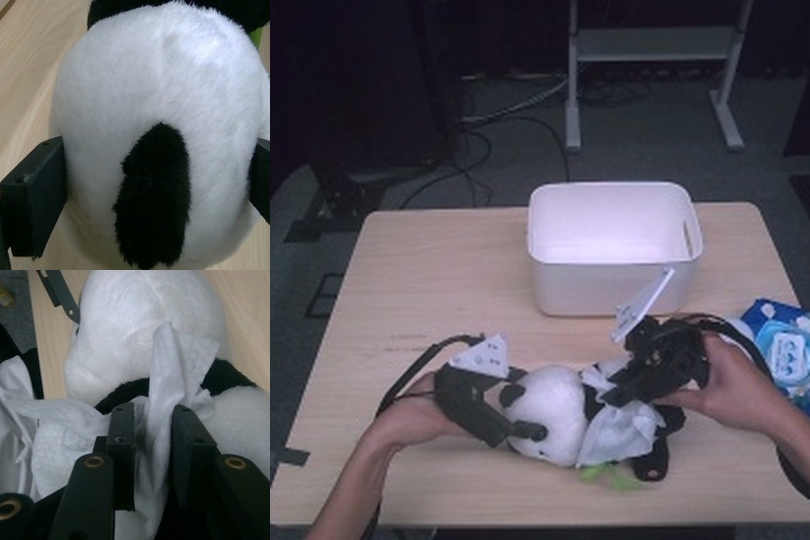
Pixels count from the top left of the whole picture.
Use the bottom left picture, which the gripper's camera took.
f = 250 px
1. What is the true 3D distance from the wipe at (175, 354) to pixel (191, 478)? Tell me briefly.
~5.4 centimetres
2. depth of the wipe at (175, 354)
Answer in a sentence.
The wipe at (175, 354) sits about 10.6 centimetres away.
3. Estimate the camera's range to pixel (2, 321). Tell me briefly.
Close to 113.2 centimetres.
4. Is pixel (191, 478) more remote from the camera than pixel (254, 306)? Write 1 for yes and 0 for no.
0
5. I need to know which is nearer the camera, pixel (189, 288) or pixel (151, 402). Answer in a sentence.
It's pixel (151, 402).
6. need distance pixel (2, 321) to pixel (254, 306)
Tell me briefly.
119.2 centimetres
